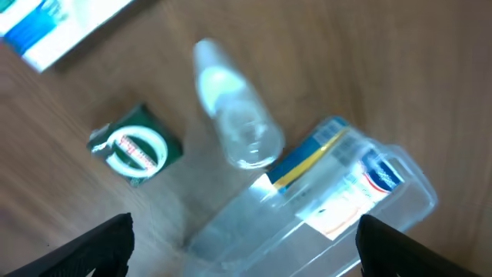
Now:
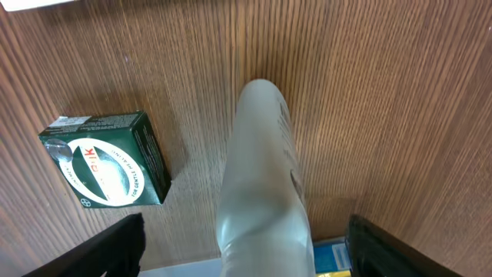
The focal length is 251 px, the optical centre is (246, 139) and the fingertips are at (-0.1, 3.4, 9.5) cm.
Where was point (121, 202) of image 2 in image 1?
[156, 168]
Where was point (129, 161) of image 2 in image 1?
[149, 134]
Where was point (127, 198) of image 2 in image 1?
[159, 162]
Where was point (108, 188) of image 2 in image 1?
[144, 160]
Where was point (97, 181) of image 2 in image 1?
[136, 158]
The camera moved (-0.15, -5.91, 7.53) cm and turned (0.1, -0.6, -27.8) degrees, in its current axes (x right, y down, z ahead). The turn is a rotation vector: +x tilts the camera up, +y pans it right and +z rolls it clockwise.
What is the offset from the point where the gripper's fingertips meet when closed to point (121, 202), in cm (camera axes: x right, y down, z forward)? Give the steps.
Match in image 1: (156, 168)
Lens distortion: small
Corrected for the turn = (156, 168) rotated by (-0.1, 0.6, 27.8) degrees = (156, 124)
Shift in y = 124 − 202 = -78 px
Pixels from centre = 124 − 139 = -15 px
Depth = (focal length × move down − pixels from centre × move ahead) ÷ shift = (251 × (-5.91) − (-15) × 7.53) ÷ (-78) = (-1483.41 − (-112.95)) ÷ (-78) = -1370.46 ÷ (-78) = 17.6 cm
Right of the camera = (x − centre x) × depth ÷ focal length = (121 − 246) × 17.6 ÷ 251 = -8.8 cm
Down from the camera = (y − centre y) × depth ÷ focal length = (202 − 139) × 17.6 ÷ 251 = 4.4 cm
Offset = (right, down, depth) − fingertips = (-8.8, 4.4, 17.6) − (-0.1, 3.4, 9.5) = (-8.7, 1.0, 8.1) cm
Between the fingers? no
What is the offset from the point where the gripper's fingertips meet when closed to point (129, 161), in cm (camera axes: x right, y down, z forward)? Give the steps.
Match in image 1: (149, 134)
Lens distortion: small
Corrected for the turn = (149, 134) rotated by (-0.1, 0.6, 27.8) degrees = (165, 91)
Shift in y = 91 − 161 = -70 px
Pixels from centre = 91 − 139 = -48 px
Depth = (focal length × move down − pixels from centre × move ahead) ÷ shift = (251 × (-5.91) − (-48) × 7.53) ÷ (-70) = (-1483.41 − (-361.44)) ÷ (-70) = -1121.97 ÷ (-70) = 16.0 cm
Right of the camera = (x − centre x) × depth ÷ focal length = (129 − 246) × 16.0 ÷ 251 = -7.5 cm
Down from the camera = (y − centre y) × depth ÷ focal length = (161 − 139) × 16.0 ÷ 251 = 1.4 cm
Offset = (right, down, depth) − fingertips = (-7.5, 1.4, 16.0) − (-0.1, 3.4, 9.5) = (-7.4, -2.0, 6.5) cm
Between the fingers? no
